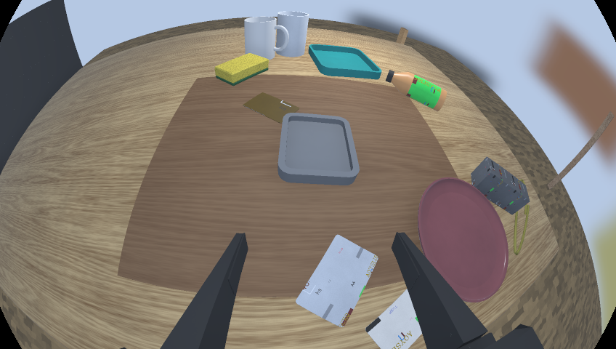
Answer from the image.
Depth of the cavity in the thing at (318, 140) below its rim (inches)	0.4
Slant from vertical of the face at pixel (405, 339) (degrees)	90
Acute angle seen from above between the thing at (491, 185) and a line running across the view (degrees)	27
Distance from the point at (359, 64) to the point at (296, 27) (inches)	7.8
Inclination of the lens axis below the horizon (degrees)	53
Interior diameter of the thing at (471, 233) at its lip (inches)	7.3
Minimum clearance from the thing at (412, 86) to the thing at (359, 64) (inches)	0.9
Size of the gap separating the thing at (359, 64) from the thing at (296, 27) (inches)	0.5
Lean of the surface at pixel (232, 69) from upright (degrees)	89
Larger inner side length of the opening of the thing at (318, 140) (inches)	4.0
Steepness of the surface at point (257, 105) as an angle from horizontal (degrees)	0
